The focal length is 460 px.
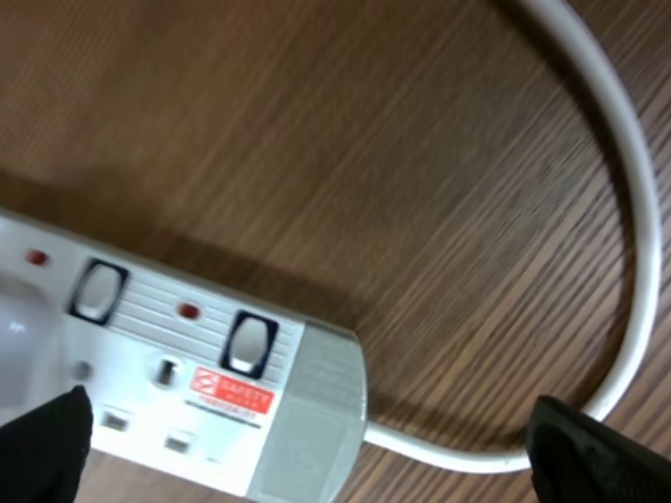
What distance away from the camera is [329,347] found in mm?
159

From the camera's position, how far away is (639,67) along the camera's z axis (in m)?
0.175

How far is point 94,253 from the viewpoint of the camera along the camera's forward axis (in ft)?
0.495

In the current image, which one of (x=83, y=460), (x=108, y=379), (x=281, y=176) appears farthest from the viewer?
(x=281, y=176)

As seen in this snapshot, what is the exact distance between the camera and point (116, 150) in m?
0.164

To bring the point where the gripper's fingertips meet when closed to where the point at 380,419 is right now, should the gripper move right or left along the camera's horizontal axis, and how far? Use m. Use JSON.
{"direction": "right", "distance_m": 0.024}

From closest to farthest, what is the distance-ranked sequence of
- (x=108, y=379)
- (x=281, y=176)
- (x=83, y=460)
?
(x=83, y=460), (x=108, y=379), (x=281, y=176)

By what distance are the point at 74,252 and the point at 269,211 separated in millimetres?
69

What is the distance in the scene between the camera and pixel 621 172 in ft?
0.587

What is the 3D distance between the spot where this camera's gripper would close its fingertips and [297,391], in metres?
0.061

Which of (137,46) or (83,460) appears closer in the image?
(83,460)

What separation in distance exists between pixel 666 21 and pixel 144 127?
0.197 metres

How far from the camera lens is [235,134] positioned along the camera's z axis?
16.7 cm

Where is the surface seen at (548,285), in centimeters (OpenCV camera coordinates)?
(8.3, 1.3, 18.2)

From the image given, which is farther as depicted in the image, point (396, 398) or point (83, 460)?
point (396, 398)

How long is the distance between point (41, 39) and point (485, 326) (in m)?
0.199

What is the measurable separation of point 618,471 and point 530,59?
14.8 centimetres

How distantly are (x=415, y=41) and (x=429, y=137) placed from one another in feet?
0.116

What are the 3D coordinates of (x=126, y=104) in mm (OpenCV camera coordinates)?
(-77, -55, 163)

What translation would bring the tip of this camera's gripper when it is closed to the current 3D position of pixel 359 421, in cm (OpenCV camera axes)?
(1.4, 2.4, 6.2)

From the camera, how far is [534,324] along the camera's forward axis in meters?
0.183

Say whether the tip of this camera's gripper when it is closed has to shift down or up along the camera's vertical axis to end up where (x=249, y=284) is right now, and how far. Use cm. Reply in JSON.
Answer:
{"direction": "up", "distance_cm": 2.2}

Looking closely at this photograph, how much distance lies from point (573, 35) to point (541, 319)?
0.107 m

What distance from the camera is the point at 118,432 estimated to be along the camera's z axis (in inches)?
5.88

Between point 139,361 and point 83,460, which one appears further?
point 139,361

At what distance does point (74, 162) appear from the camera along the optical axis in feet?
0.537

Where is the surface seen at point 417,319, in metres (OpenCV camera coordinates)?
(0.032, 0.027, 0.180)
